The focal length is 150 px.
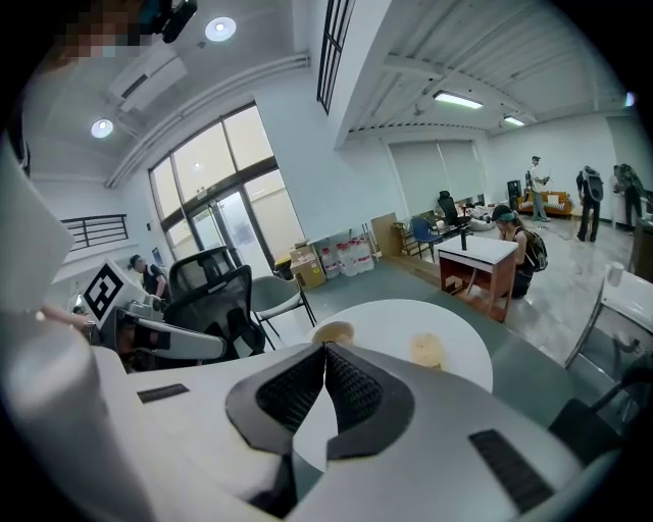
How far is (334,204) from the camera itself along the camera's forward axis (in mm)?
2964

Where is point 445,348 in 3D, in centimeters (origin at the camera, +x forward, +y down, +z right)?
(26.9, 18.7, 26.6)

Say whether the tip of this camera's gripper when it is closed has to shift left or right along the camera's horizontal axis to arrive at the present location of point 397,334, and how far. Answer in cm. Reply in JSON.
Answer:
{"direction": "right", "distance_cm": 19.4}

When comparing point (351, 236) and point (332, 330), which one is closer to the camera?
point (332, 330)

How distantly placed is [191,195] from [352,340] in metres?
4.408

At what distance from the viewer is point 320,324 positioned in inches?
20.52

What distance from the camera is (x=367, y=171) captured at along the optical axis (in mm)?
2891

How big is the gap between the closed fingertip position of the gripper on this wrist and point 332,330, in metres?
0.340

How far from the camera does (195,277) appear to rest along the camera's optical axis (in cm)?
53.3

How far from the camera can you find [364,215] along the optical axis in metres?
3.087

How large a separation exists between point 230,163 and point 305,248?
8.578 feet

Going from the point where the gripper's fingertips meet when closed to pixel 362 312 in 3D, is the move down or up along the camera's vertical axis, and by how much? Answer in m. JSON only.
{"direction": "down", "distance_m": 0.112}

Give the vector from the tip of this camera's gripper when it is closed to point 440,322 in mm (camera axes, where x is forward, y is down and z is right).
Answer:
(236, 101, 309)

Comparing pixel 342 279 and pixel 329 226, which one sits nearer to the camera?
pixel 342 279

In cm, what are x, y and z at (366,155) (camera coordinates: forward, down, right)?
(280.4, -232.0, 84.6)

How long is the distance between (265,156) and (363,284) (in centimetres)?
327.4

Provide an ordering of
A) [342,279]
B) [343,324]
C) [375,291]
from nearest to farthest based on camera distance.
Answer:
[343,324] → [375,291] → [342,279]

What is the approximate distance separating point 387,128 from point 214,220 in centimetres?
440.7

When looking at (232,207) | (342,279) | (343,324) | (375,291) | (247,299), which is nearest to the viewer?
(343,324)

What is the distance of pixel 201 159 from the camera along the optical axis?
256.6 centimetres

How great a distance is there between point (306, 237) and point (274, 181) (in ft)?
4.672

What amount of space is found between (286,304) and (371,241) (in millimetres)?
2148

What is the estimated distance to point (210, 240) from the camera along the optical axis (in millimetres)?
3048

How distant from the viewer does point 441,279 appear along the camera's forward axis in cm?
132.5

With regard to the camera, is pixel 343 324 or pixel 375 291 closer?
pixel 343 324

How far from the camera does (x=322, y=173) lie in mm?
2800

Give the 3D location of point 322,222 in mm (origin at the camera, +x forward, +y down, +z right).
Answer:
(3027, -846, -78)
